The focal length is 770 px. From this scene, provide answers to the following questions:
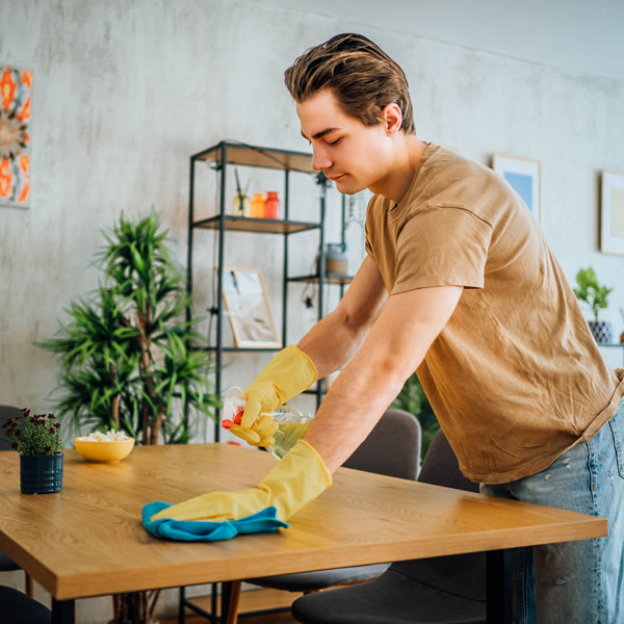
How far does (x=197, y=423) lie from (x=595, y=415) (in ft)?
8.36

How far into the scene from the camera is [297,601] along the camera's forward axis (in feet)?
6.00

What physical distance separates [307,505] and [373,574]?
3.53 ft

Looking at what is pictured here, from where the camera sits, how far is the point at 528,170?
4.77 metres

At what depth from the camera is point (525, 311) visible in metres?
1.36

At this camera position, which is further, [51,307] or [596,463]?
[51,307]

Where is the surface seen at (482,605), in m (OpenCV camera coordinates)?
(0.37, 0.65, 1.70)

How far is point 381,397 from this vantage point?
1.17 meters

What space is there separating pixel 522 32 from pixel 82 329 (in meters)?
2.96

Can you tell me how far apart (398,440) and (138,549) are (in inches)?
59.1

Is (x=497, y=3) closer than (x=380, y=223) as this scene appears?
No

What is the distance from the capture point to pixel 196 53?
3.79 m

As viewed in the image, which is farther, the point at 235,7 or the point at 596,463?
the point at 235,7

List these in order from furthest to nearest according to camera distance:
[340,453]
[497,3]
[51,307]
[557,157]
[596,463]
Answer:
[557,157] → [497,3] → [51,307] → [596,463] → [340,453]

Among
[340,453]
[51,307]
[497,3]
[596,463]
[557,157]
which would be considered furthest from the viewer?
[557,157]

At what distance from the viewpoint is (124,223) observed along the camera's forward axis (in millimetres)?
3322

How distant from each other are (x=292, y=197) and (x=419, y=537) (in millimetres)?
3092

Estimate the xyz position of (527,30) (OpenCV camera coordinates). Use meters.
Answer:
(1.22, -1.59, 4.37)

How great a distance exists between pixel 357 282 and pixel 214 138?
90.9 inches

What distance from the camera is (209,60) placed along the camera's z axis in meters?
3.83

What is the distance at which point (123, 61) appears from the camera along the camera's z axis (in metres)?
3.62

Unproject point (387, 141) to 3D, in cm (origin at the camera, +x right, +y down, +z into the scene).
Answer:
(13, -30, 137)

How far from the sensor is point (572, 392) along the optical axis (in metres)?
1.36
